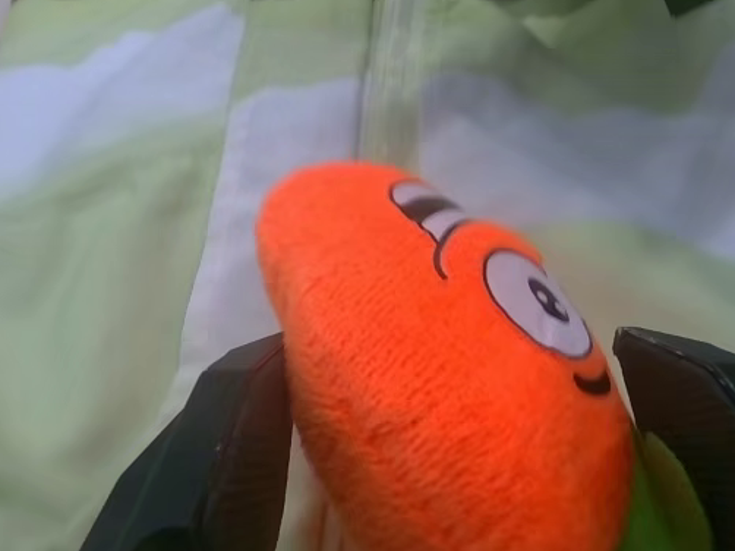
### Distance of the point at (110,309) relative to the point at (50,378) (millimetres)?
22 millimeters.

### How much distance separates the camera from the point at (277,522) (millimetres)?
79 millimeters.

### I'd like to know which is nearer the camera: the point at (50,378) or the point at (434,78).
The point at (50,378).

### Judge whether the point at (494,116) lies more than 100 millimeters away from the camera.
Yes.

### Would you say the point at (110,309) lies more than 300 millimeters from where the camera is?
No.

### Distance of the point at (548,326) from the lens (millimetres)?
90 millimeters.

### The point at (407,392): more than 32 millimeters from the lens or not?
Yes.

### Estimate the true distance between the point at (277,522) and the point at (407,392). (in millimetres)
26 millimeters.

